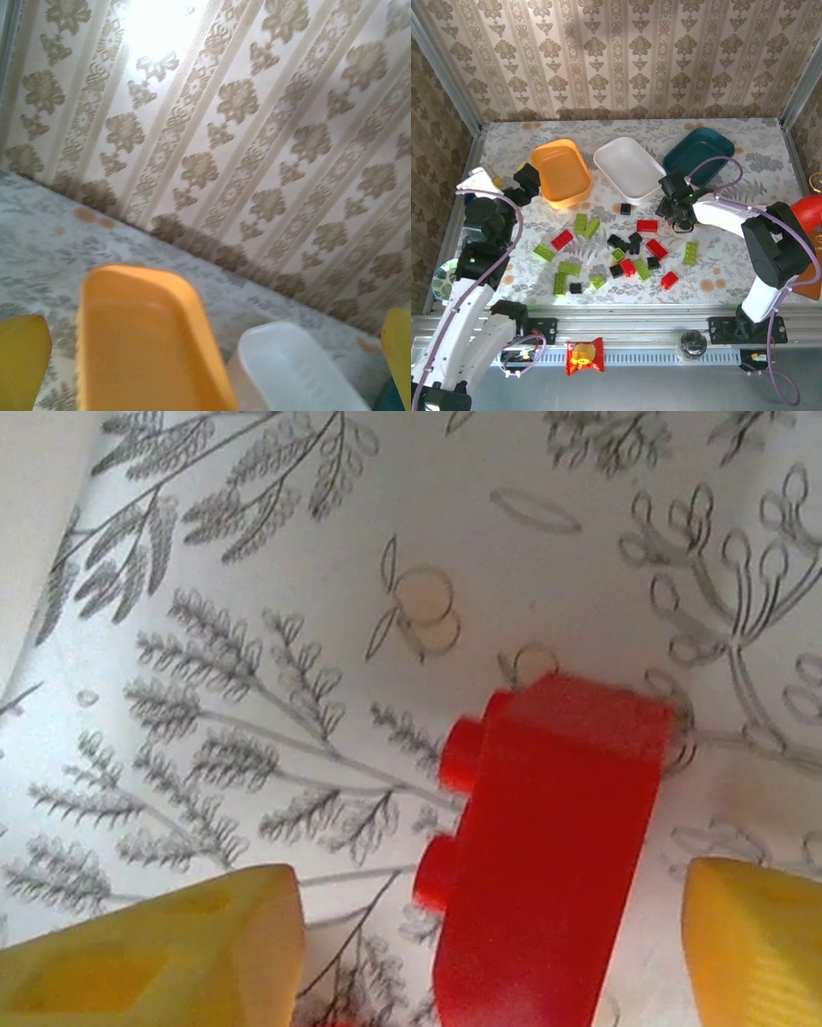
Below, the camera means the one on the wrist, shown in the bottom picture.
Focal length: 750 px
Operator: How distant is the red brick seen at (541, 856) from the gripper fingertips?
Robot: 1.7 cm
